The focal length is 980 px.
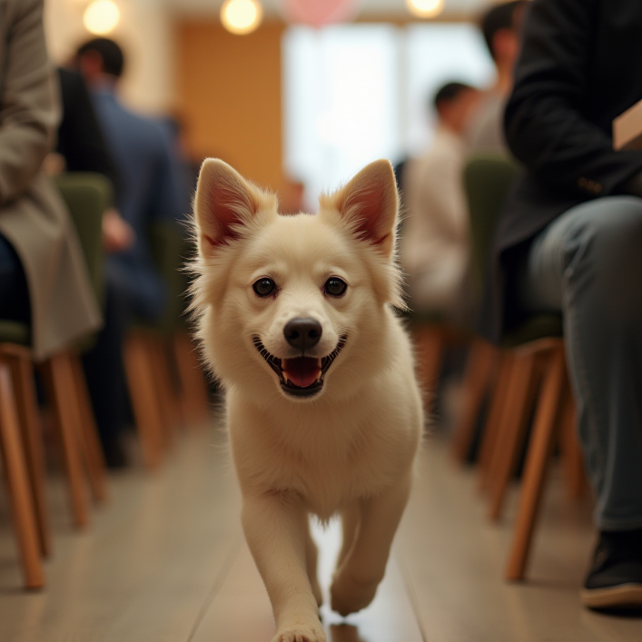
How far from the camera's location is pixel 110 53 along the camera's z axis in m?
4.51

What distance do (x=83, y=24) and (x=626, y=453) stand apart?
7.24 metres

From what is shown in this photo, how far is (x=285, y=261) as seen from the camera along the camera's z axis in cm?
156

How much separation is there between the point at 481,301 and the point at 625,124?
0.88 m

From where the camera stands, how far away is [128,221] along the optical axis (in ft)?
13.9

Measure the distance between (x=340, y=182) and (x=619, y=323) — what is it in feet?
1.87

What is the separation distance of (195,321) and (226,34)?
10.6 meters

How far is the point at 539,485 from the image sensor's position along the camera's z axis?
83.0 inches

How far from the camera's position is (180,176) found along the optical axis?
5.22m

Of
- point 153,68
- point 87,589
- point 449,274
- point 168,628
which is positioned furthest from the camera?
point 153,68

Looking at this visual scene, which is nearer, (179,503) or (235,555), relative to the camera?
(235,555)

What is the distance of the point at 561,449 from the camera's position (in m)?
3.63

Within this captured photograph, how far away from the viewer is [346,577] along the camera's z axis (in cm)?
166

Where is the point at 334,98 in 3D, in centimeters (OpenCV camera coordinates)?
(17, -274, 1213)

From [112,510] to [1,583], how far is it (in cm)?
94

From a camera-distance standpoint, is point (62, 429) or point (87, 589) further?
point (62, 429)

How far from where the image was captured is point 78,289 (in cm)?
244

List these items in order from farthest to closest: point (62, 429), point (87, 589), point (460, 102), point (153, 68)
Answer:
point (153, 68), point (460, 102), point (62, 429), point (87, 589)

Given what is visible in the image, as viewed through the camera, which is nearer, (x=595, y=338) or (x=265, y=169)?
(x=595, y=338)

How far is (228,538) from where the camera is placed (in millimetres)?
2558

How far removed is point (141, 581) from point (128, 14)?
8.23 meters

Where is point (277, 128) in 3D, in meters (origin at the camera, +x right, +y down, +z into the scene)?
(-0.54, -2.38, 12.15)

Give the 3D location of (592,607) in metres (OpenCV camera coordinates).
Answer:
(0.50, 0.52, 1.81)
